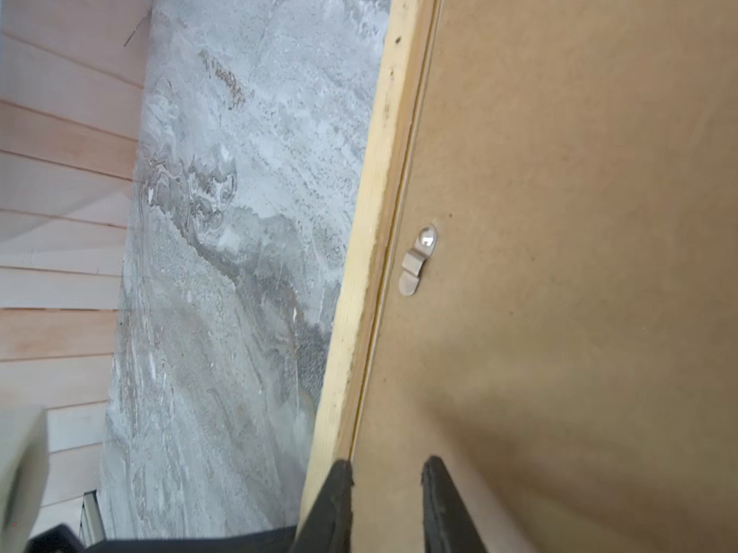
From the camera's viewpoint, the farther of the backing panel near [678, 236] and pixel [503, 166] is pixel [503, 166].
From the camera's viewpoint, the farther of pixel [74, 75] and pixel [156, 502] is pixel [74, 75].
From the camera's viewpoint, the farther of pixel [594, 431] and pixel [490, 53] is pixel [490, 53].
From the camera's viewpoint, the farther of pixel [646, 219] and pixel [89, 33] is pixel [89, 33].
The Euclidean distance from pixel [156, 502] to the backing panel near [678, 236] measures 0.417 meters.
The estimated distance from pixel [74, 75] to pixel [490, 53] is 0.605 meters.
